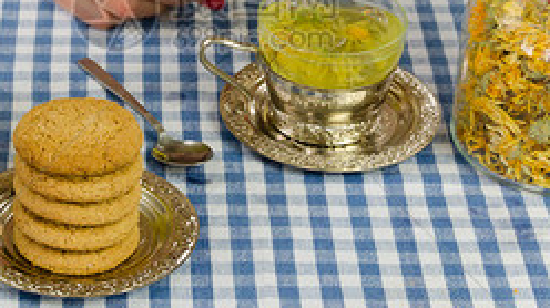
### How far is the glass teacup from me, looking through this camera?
approximately 4.7 ft

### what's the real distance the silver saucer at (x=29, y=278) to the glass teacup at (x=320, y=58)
approximately 0.8 ft

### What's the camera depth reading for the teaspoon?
approximately 4.8 ft

